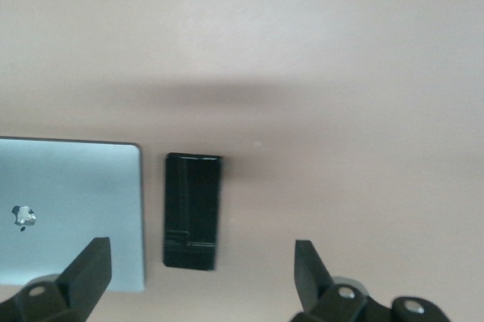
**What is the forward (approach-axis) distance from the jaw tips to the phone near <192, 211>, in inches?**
That'd be 9.2in.

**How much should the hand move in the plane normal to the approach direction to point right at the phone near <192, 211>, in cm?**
The gripper should go 3.2cm left and 6.9cm down.

